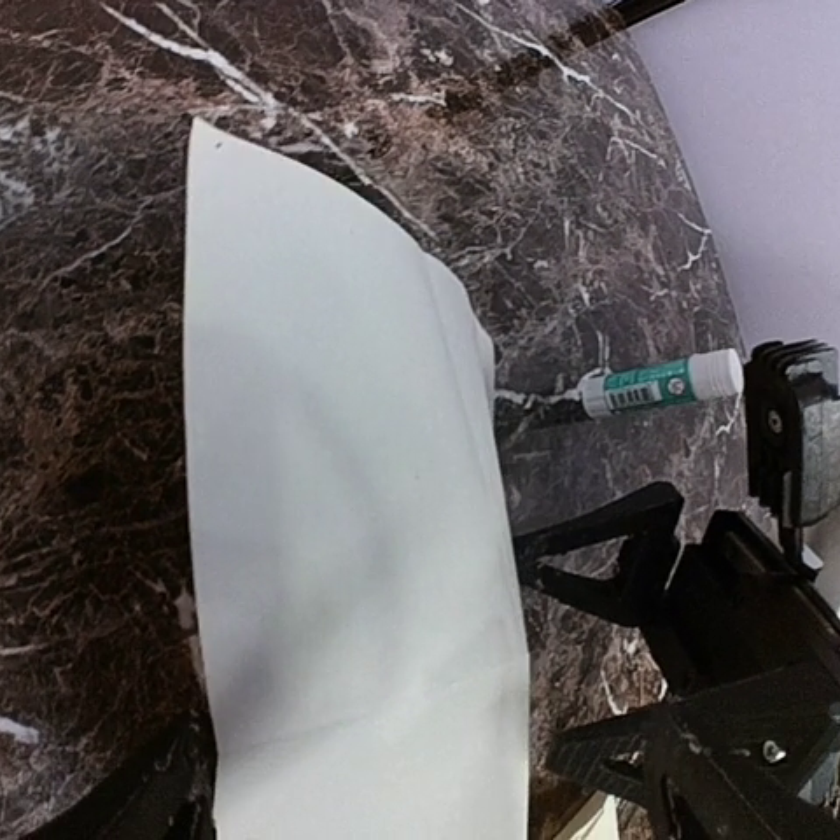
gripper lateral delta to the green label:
Right: 12.2 cm
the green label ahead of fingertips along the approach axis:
21.5 cm
